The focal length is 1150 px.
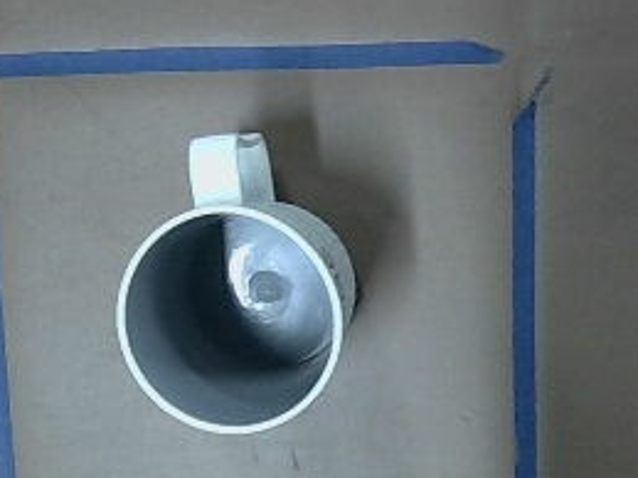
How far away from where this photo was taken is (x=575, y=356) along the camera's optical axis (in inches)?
19.41

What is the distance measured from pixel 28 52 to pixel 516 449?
272 mm

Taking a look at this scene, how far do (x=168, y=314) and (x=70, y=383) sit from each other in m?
0.08

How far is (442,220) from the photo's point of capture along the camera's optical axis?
1.618ft

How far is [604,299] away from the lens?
0.49 metres

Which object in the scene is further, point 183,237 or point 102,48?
point 102,48

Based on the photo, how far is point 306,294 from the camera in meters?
0.51

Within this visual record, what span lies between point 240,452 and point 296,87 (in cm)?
16.4

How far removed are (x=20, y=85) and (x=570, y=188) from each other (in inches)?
9.41

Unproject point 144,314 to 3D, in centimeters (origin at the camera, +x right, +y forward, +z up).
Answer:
(-6.6, 44.0, -2.9)

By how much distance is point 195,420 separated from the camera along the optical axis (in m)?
0.42

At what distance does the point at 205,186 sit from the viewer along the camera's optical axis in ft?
1.39

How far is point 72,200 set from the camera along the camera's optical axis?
1.683 feet

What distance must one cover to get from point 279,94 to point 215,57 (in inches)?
1.22

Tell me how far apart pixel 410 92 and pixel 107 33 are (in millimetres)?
131

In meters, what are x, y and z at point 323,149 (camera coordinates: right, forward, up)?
(0.002, 0.496, 0.038)

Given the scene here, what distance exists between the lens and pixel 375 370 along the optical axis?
50.6cm

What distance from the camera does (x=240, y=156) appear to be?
44.5 cm

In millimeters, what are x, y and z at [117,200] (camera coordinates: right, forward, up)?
(-87, 510, 16)
